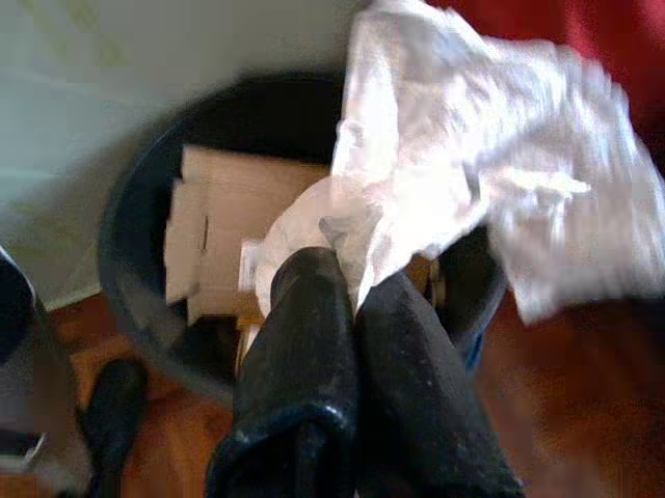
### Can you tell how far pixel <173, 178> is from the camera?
36 cm

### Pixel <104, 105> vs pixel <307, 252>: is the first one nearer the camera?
No

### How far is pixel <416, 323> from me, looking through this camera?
6 cm

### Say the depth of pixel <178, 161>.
36 cm

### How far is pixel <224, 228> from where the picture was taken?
38 cm

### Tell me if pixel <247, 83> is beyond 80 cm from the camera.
No

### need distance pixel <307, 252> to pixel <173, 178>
31 cm

